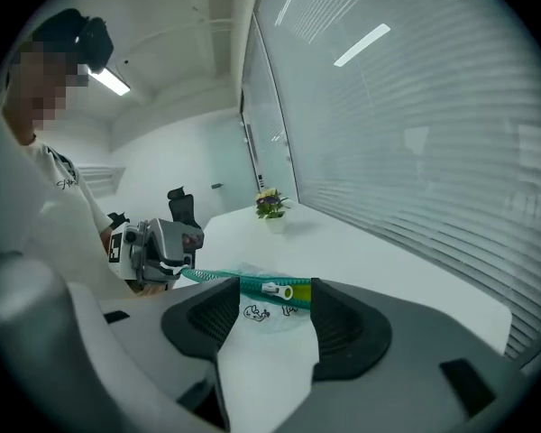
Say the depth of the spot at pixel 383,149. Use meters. 0.261 meters.
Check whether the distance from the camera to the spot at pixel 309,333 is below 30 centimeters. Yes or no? Yes.
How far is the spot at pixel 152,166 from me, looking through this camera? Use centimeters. 211.1 centimeters.
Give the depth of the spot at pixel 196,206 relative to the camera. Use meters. 2.498 meters.
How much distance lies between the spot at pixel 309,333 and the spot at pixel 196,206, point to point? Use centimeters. 280.4 centimeters.
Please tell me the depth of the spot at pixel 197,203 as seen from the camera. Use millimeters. 2494 millimeters.
